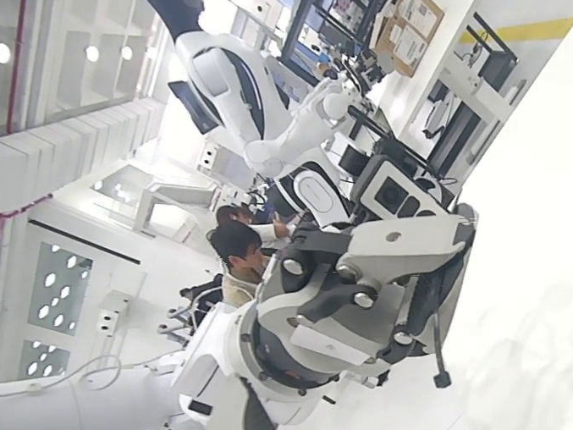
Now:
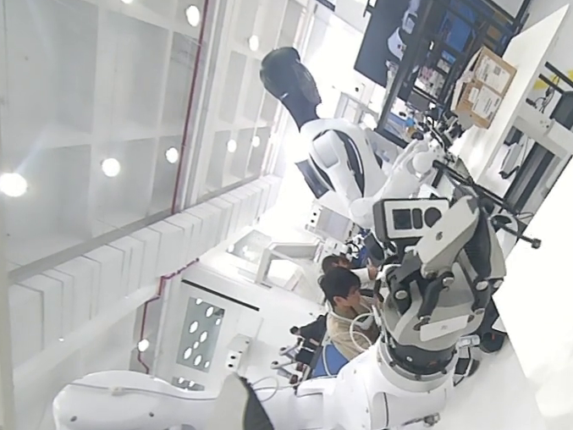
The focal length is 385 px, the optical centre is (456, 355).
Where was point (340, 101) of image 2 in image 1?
[237, 19]
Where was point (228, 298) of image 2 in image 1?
[97, 246]
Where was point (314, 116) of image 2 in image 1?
[195, 27]
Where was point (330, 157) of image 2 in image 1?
[217, 83]
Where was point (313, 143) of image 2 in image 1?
[193, 61]
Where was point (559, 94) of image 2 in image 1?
[487, 52]
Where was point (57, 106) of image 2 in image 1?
out of view
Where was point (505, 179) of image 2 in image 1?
[429, 138]
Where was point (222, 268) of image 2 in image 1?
[86, 209]
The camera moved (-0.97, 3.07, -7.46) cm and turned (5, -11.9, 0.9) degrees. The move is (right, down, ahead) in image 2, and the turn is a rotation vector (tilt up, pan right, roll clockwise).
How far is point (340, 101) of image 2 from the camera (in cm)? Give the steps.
Match in image 1: (237, 19)
Lens distortion: too large to triangulate
Depth ≈ 475.7 cm
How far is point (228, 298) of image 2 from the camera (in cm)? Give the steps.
Match in image 1: (97, 246)
Lens distortion: too large to triangulate
Depth ≈ 518.8 cm
